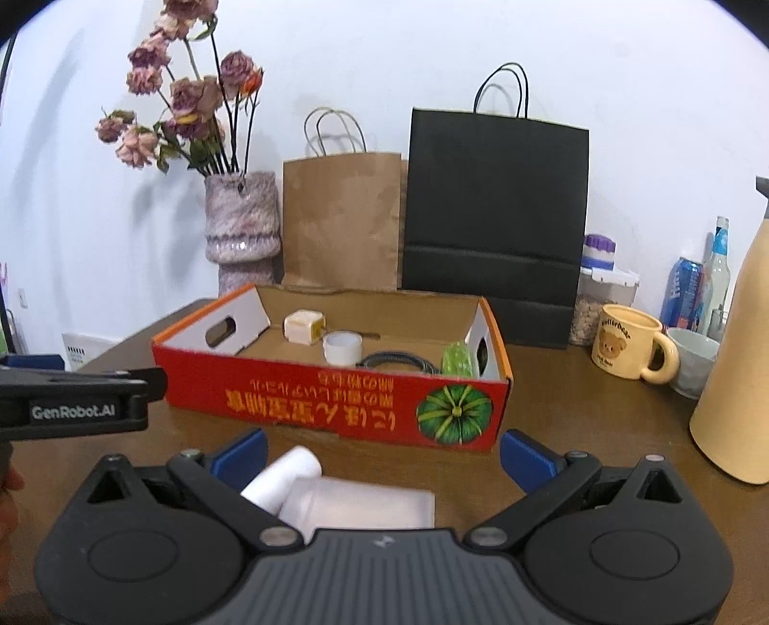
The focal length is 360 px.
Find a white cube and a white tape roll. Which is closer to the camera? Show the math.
White cube: at (303, 327), depth ≈ 45.6 cm
White tape roll: at (342, 347), depth ≈ 40.4 cm
Comparison: 40.4 < 45.6
Answer: white tape roll
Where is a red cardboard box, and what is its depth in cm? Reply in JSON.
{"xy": [308, 399], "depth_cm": 28.3}
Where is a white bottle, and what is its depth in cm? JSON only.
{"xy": [337, 495], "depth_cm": 18.7}
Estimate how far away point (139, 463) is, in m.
0.240
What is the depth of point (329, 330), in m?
0.502
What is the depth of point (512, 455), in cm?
12.3
